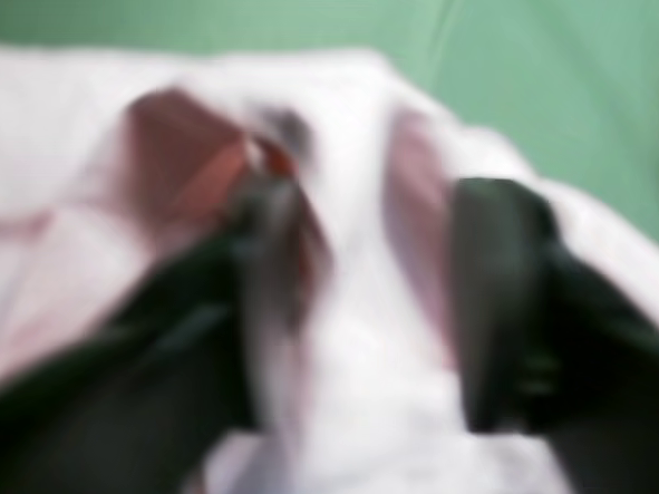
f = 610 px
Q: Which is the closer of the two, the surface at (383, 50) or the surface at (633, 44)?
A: surface at (383, 50)
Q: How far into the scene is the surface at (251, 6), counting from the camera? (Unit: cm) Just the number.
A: 21.9
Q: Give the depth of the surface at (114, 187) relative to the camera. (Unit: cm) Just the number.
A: 18.2
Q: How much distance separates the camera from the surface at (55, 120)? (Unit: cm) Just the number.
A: 18.1
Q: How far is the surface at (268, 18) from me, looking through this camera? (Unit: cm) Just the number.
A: 22.1
